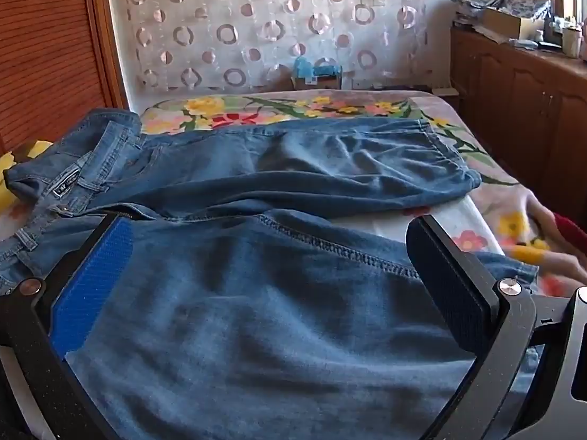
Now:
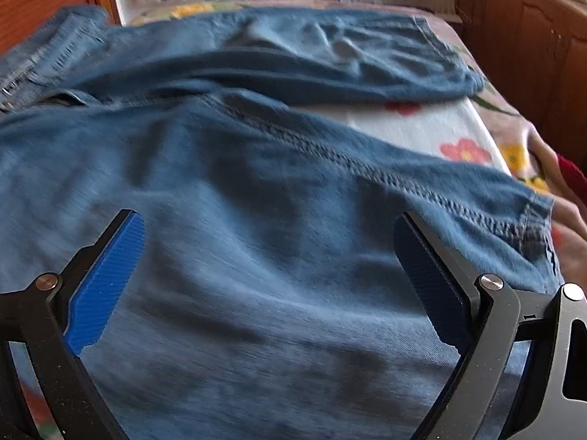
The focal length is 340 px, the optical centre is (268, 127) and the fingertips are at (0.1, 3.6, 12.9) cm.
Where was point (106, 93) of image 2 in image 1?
[163, 207]
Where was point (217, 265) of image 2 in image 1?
[296, 346]
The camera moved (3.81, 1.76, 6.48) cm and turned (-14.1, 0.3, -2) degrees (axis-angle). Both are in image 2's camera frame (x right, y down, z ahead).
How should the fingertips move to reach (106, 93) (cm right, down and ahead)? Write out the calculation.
Same point in image 1: (163, 207)
Lens distortion: too large to triangulate
Depth by eye ≈ 27.7 cm
Right of the camera ≈ -14.5 cm
Down from the camera ≈ -3.1 cm
From the fingertips = (right, down, depth) - fingertips = (-14.5, -3.1, 27.7) - (0.1, 3.6, 12.9) = (-14.6, -6.7, 14.8) cm
Would the fingertips close on that exact spot? no
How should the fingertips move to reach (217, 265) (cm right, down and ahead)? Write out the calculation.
Same point in image 1: (296, 346)
Lens distortion: too large to triangulate
Depth by eye ≈ 14.6 cm
Right of the camera ≈ -2.3 cm
Down from the camera ≈ 6.3 cm
From the fingertips = (right, down, depth) - fingertips = (-2.3, 6.3, 14.6) - (0.1, 3.6, 12.9) = (-2.4, 2.7, 1.7) cm
Would the fingertips close on that exact spot? no
